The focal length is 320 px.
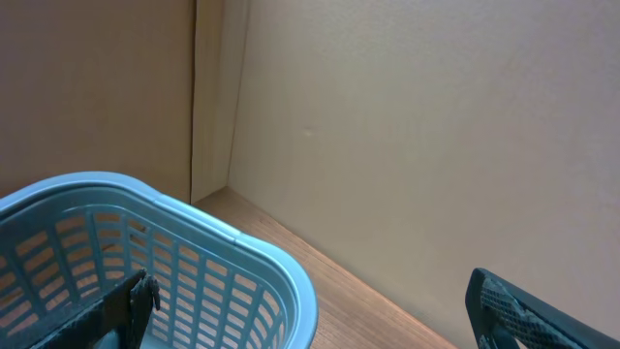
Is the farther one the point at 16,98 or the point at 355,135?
the point at 355,135

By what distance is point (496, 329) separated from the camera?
0.267ft

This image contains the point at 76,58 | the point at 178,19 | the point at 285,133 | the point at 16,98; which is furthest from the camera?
the point at 285,133

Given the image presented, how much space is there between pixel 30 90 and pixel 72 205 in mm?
180

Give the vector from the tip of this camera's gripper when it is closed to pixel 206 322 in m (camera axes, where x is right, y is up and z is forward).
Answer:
(-0.125, -0.144, 0.284)

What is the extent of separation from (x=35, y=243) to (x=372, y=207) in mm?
486

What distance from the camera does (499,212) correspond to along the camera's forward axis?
0.471m

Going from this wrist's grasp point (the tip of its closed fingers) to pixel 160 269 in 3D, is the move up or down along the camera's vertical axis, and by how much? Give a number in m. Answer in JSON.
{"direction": "down", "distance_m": 0.077}

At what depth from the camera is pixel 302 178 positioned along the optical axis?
0.668 metres

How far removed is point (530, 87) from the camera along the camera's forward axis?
0.389 meters

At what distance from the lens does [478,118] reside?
0.437 meters

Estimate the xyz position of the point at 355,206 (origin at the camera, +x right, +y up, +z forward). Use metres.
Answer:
(0.088, -0.060, 0.621)

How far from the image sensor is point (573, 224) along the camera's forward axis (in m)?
0.421

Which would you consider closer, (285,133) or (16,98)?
(16,98)

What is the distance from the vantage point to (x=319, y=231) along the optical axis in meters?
0.703

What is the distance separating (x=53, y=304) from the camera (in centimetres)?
35.2

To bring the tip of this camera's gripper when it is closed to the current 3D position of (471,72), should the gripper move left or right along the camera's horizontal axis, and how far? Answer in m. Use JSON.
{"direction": "right", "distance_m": 0.217}

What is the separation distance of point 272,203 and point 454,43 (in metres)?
0.501

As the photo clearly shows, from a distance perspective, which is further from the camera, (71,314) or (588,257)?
(588,257)

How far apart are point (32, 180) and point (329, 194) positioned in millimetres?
477

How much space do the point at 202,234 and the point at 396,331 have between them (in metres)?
0.451

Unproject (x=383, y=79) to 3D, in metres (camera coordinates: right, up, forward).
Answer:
(0.114, 0.149, 0.491)

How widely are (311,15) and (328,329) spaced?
0.544 m

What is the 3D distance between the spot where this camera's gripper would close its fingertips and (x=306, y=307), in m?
0.190

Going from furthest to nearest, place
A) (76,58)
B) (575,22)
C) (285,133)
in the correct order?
(285,133), (76,58), (575,22)

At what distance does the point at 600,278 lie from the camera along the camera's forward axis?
0.429 meters

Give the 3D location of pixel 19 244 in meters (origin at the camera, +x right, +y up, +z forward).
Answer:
(-0.274, -0.065, 0.294)
